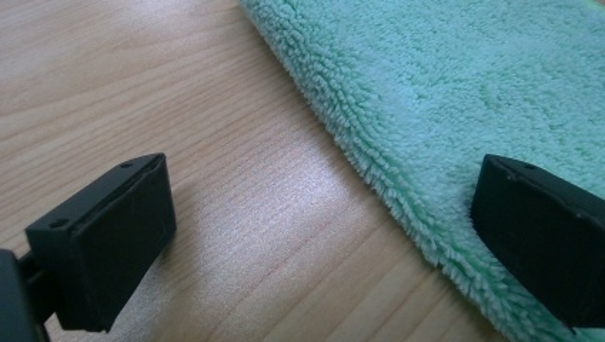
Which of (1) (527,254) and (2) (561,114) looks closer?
(1) (527,254)

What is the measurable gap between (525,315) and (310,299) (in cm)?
5.3

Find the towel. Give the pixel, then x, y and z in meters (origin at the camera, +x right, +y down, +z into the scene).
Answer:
(441,86), at (0.046, -0.028, 0.103)

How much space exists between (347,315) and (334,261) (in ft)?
0.049

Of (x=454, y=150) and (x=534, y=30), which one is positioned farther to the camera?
(x=534, y=30)

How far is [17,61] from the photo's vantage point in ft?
0.389

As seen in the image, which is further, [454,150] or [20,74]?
[20,74]

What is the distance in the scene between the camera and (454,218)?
0.275 ft

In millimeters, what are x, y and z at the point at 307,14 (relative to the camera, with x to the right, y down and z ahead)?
(2, -53, 105)

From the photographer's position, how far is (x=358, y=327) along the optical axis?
0.278 feet

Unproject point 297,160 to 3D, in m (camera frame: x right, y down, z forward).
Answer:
(-0.002, -0.004, 0.105)

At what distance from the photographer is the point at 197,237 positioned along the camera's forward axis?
9.4 centimetres

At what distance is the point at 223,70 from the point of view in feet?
0.392

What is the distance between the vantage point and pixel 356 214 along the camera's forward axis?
9.8 centimetres

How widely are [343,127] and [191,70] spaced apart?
0.216ft

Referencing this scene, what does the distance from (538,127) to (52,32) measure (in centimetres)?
18.5

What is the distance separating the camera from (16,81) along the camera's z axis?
0.115 meters

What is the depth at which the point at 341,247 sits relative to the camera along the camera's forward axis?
9.3 cm
